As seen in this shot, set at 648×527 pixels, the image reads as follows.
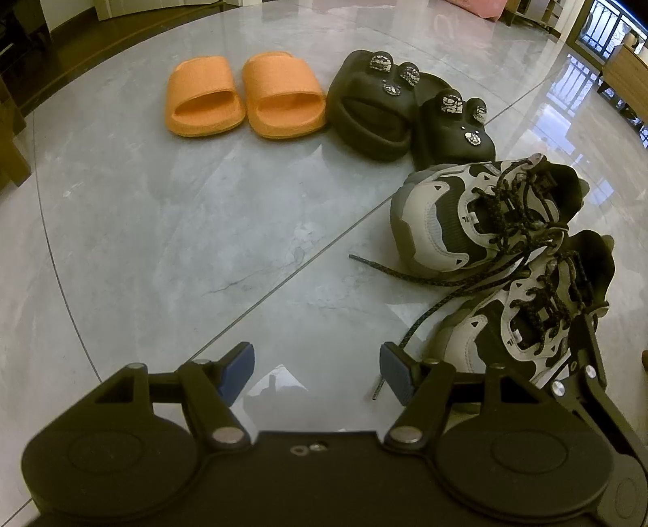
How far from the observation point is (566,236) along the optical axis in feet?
0.682

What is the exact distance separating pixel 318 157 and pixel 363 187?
0.067 meters

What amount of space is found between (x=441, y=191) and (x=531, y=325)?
14.1 centimetres

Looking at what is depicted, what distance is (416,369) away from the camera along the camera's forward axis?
10.4 centimetres

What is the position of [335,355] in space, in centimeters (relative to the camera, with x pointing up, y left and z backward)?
(-6.4, -1.2, -25.4)

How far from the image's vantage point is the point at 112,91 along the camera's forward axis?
0.402 meters

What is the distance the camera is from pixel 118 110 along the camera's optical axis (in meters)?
0.374

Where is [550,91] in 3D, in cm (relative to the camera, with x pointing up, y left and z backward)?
(59.3, -71.8, -60.3)

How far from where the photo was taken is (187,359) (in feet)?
0.786

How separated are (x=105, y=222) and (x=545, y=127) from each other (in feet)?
2.699

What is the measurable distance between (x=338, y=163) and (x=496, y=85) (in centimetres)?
53.5

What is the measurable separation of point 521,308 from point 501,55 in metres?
0.966

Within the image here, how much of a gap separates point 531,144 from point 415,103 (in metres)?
0.292

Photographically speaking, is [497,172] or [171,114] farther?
[171,114]

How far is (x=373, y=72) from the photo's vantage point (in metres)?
0.320

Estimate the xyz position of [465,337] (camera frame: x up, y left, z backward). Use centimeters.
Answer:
(-4.5, -11.6, -22.1)

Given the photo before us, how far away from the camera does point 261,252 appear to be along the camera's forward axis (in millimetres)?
286

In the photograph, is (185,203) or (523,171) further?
(185,203)

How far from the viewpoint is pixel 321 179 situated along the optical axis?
0.328 meters

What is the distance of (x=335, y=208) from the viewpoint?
1.027ft

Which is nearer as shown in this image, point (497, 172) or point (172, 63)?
point (497, 172)

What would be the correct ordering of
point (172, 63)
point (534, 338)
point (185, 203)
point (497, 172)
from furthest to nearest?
point (172, 63) → point (185, 203) → point (497, 172) → point (534, 338)

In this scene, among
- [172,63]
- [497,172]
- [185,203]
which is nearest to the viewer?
[497,172]
